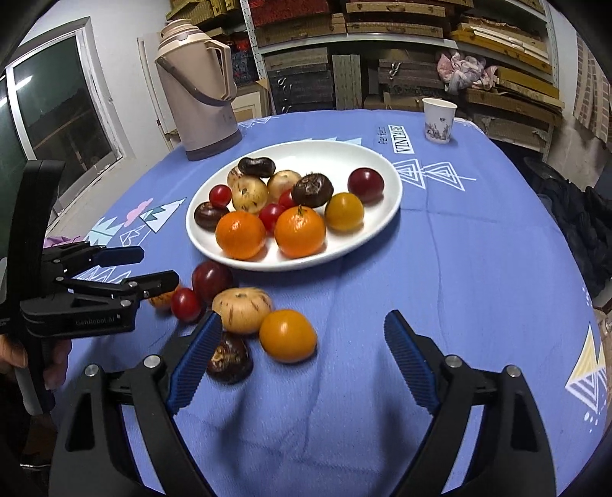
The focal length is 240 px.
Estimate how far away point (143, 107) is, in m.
1.050
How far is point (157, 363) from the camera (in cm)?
6.5
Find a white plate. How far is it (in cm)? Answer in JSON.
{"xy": [336, 159], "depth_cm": 32.8}
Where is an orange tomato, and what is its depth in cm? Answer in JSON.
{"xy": [300, 232], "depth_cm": 19.6}
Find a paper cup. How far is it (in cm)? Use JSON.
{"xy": [438, 111], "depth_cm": 32.6}
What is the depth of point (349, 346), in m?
0.160
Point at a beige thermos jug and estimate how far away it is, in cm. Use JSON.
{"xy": [198, 88], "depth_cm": 38.9}
